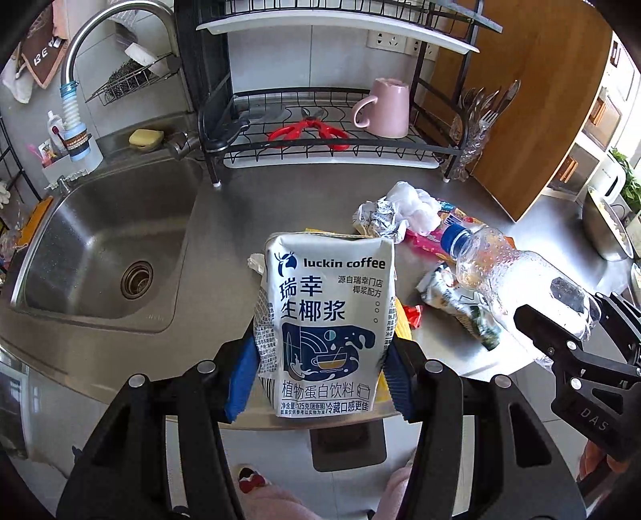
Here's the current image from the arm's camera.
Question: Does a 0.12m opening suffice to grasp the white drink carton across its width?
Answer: yes

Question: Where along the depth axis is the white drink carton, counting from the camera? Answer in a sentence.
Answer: Its depth is about 0.093m.

